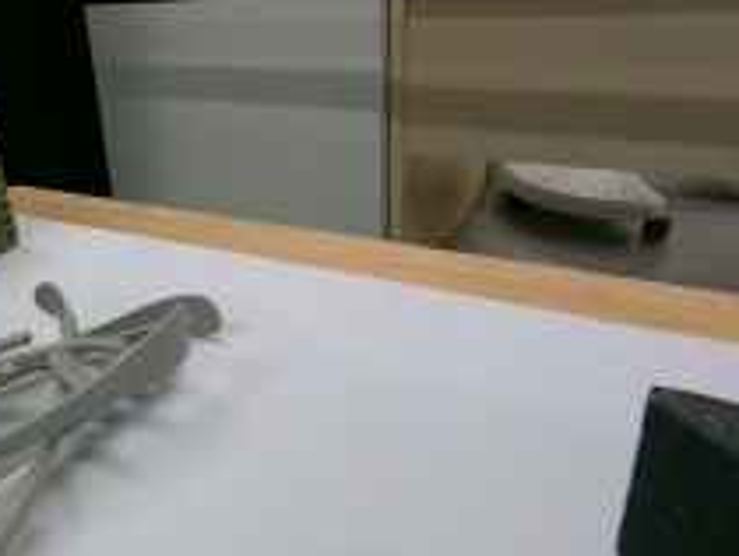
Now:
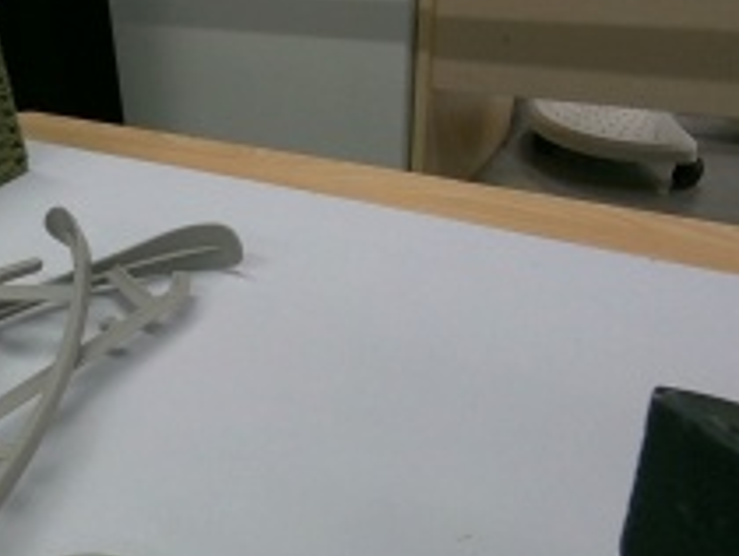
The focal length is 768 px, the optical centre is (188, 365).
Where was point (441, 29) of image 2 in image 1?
[413, 98]
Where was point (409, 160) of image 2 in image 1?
[388, 226]
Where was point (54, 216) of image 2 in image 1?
[42, 290]
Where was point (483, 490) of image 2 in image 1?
[447, 543]
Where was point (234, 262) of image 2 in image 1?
[213, 330]
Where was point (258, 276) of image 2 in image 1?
[238, 343]
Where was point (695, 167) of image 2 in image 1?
[662, 222]
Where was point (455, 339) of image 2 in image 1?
[421, 400]
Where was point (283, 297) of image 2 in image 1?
[260, 362]
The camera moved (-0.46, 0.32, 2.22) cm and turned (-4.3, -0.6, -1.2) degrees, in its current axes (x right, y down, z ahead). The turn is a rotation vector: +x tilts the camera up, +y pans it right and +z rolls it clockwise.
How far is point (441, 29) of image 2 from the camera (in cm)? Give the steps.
In image 1: (413, 98)
Lens distortion: small
Without the rotation = (413, 98) rotated by (4.3, 0.6, 1.2) degrees = (435, 36)
Shift in y = 36 - 29 = 7 px, too small to triangulate
Depth ≈ 139.4 cm
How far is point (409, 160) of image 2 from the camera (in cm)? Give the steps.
In image 1: (388, 226)
Lens distortion: small
Without the rotation = (388, 226) rotated by (4.3, 0.6, 1.2) degrees = (404, 169)
Shift in y = 169 - 160 = 9 px, too small to triangulate
Depth ≈ 154.3 cm
